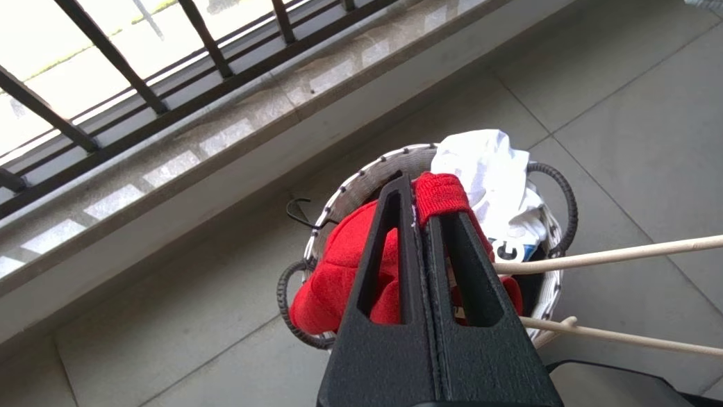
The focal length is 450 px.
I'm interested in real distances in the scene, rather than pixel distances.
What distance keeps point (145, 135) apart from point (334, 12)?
407mm

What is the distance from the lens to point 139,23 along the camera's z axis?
680 millimetres

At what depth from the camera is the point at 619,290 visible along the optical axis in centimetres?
93.9

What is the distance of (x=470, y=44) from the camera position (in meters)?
1.022

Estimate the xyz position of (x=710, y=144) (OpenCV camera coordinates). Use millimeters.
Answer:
(830, -142, 1044)

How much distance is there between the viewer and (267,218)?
1.070m

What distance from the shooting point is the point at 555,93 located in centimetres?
112.8

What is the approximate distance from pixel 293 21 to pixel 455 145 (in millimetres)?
393

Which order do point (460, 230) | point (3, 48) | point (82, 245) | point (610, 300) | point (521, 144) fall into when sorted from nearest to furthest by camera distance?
point (460, 230)
point (3, 48)
point (82, 245)
point (610, 300)
point (521, 144)

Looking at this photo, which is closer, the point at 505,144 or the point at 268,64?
the point at 505,144

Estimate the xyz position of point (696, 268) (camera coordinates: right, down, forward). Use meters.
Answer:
(0.720, 0.140, 0.942)

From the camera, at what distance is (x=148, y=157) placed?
82.4cm

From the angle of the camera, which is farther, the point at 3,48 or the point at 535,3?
the point at 535,3

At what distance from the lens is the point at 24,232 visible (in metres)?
0.787

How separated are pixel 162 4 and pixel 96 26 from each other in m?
0.103

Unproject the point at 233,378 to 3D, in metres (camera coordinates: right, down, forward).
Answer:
(-0.269, 0.367, 0.945)

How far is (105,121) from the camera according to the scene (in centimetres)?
77.9

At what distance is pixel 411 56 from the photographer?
0.912 m

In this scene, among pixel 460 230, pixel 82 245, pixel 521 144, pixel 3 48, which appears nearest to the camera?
pixel 460 230

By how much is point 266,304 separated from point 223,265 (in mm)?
139

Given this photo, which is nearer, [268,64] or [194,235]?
[268,64]

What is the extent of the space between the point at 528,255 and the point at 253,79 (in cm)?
56.4

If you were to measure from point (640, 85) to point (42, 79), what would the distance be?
125.8 cm
